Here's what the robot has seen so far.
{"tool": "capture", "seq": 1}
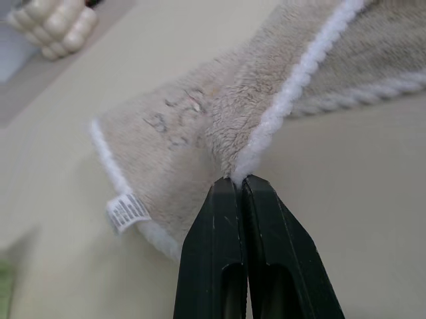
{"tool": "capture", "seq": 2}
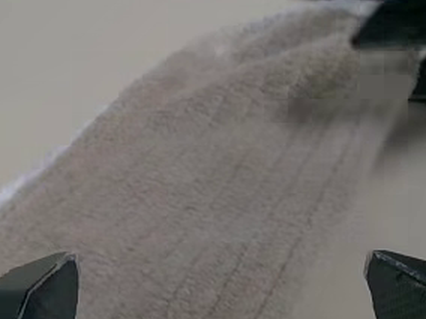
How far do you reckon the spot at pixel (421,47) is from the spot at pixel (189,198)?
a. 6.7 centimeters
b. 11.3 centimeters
b
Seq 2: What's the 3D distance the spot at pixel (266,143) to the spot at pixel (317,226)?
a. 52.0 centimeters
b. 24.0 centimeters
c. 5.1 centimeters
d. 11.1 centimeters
c
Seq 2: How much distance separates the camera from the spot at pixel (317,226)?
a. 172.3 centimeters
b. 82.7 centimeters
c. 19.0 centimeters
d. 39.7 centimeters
c
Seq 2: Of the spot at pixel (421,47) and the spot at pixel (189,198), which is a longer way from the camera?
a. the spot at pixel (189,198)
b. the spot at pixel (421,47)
b
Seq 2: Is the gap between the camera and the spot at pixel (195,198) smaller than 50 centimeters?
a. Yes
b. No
a
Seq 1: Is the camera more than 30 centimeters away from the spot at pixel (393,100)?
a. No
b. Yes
a
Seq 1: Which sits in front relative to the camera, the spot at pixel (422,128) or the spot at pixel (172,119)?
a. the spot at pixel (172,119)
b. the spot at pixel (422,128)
b
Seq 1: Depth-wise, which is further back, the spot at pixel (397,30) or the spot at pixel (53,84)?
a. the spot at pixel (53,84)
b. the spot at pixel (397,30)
a
